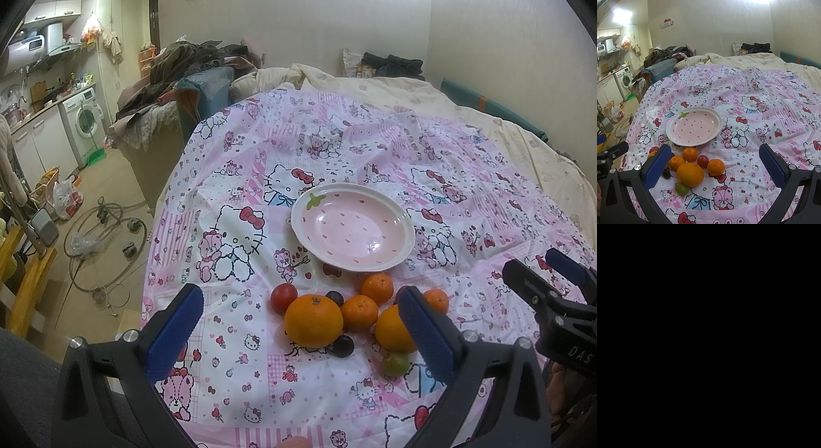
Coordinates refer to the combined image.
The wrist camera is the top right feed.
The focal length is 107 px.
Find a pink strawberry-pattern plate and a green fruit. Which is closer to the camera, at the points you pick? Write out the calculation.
Pink strawberry-pattern plate: pixel (693, 127), depth: about 38.1 cm
Green fruit: pixel (681, 188), depth: about 18.5 cm
Comparison: 18.5 < 38.1
Closer: green fruit
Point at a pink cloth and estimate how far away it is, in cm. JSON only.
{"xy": [771, 120], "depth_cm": 34.2}
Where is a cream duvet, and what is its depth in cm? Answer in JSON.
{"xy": [754, 60], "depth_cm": 110.1}
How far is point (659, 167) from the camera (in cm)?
8.2
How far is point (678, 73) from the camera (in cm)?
66.8
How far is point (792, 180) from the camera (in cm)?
4.7
